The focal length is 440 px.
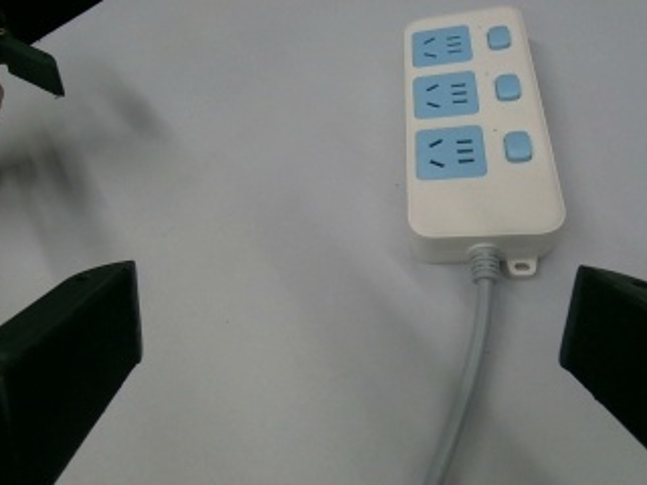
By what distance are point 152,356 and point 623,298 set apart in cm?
22.7

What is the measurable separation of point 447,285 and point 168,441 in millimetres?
161

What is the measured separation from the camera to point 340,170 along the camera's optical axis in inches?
10.86

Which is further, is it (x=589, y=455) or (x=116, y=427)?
(x=116, y=427)

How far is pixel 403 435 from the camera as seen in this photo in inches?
7.68

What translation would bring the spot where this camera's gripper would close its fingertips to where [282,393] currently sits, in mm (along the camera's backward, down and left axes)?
(-103, 68, 25)

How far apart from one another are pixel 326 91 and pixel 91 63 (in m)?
0.245

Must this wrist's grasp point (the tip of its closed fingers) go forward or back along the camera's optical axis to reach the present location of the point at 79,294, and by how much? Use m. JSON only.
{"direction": "back", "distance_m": 0.037}

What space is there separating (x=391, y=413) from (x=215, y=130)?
0.228 metres

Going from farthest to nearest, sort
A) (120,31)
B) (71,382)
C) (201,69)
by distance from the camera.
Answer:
(120,31), (201,69), (71,382)

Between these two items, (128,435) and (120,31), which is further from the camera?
(120,31)

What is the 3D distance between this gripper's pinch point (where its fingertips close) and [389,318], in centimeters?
11.8

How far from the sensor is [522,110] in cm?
23.3

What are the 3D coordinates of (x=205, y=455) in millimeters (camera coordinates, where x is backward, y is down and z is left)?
(-209, 103, 57)

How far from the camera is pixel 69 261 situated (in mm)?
291

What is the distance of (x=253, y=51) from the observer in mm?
357

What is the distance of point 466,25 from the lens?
0.898ft

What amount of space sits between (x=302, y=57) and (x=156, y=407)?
0.871ft

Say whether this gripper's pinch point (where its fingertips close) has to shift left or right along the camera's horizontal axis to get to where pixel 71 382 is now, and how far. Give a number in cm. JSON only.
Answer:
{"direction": "left", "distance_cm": 4.4}

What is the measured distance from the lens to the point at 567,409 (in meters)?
0.187

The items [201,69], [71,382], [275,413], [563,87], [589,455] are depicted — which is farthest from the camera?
[201,69]

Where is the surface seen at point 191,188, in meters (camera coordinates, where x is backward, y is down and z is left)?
(-0.297, -0.037, 0.091)

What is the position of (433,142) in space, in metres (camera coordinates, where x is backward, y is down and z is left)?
(-0.234, -0.053, -0.058)

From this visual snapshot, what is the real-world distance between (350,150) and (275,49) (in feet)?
0.430

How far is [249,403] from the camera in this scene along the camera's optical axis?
21.7 cm

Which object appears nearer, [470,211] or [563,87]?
[470,211]

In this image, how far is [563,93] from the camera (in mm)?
269
